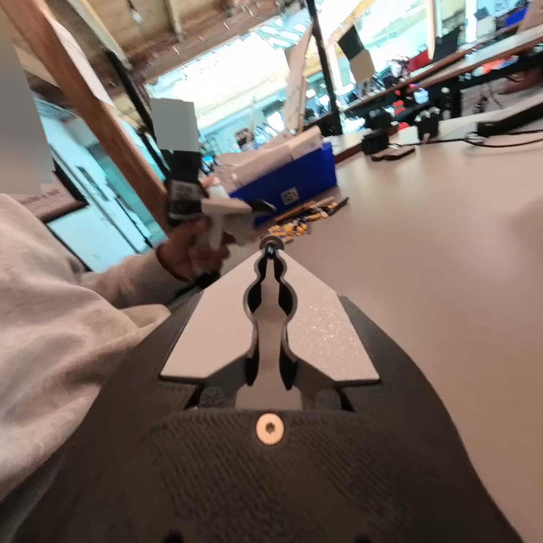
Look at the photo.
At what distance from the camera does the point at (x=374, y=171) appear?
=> About 0.556 m
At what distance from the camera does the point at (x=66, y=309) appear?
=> About 0.208 m
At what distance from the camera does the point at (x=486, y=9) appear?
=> About 4.282 m
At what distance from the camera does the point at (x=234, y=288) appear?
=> About 0.098 m
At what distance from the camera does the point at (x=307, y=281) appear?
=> About 0.103 m
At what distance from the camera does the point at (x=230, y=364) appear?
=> About 0.067 m
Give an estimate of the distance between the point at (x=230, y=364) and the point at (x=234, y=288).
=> About 0.037 m
